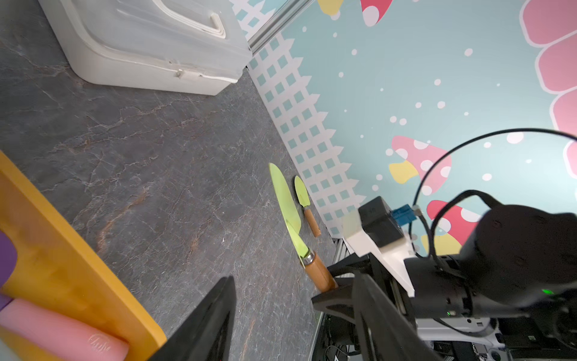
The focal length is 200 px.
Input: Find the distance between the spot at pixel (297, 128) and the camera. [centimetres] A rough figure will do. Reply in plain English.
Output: The camera is 73 cm from the spot at pixel (297, 128).
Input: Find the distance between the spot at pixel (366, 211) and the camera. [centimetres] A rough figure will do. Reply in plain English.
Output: The camera is 19 cm from the spot at pixel (366, 211).
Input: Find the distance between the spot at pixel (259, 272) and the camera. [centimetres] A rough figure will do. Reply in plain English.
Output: The camera is 41 cm from the spot at pixel (259, 272).
